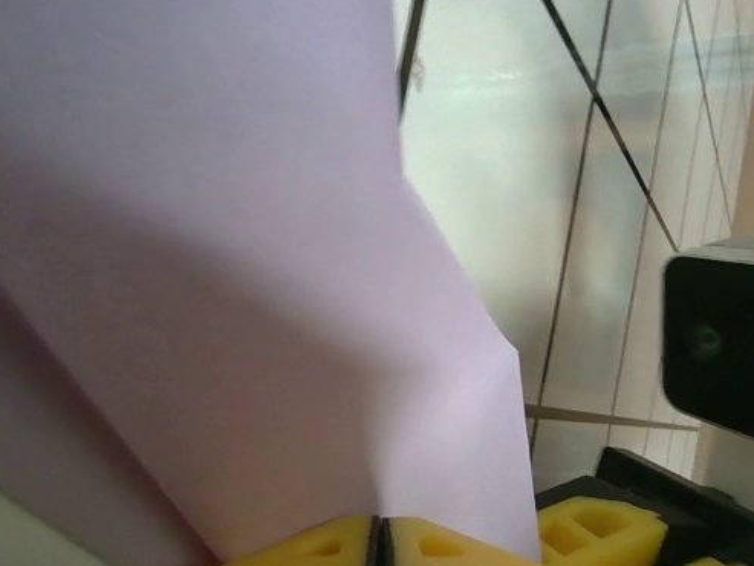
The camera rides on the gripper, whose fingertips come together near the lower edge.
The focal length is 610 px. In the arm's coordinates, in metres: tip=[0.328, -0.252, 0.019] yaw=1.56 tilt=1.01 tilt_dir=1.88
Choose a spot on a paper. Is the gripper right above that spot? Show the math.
Paper: pixel (153, 136)
Spot straight below the gripper: (326, 523)
Error right in the image: about -0.030 m
Error up in the image: about 0.059 m
Image right, in the arm's axes = (cos(yaw), sin(yaw)) = (cos(1.56), sin(1.56)) = (0.011, 1.000)
Image up, in the arm's axes = (-sin(yaw), cos(yaw)) = (-1.000, 0.011)
Move = error right * image right + error up * image up = -0.030 * (0.011, 1.000) + 0.059 * (-1.000, 0.011) = (-0.059, -0.029) m
New position = tip + move = (0.328, -0.252) + (-0.059, -0.029) = (0.269, -0.281) m
Length of the move = sqrt((-0.059)^2 + (-0.029)^2) = 0.066 m
Lined up (within 0.02 m)? 0.066 >= 0.02, so no
